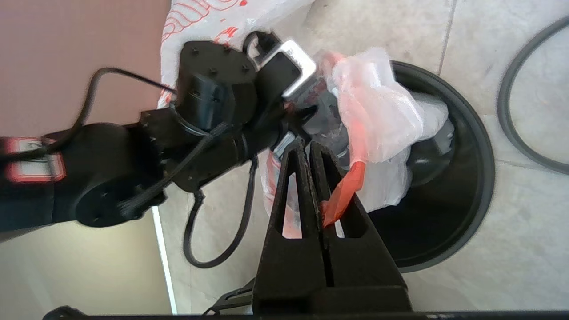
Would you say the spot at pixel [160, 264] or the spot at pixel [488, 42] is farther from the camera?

the spot at pixel [160, 264]

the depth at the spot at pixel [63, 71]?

approx. 0.503 meters

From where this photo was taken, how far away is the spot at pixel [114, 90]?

approx. 0.597 meters

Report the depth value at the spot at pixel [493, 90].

approx. 0.480 meters

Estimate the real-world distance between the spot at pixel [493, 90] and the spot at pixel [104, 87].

approx. 0.728 meters

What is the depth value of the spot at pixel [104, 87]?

approx. 0.578 meters

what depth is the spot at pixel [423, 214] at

approx. 0.420 meters

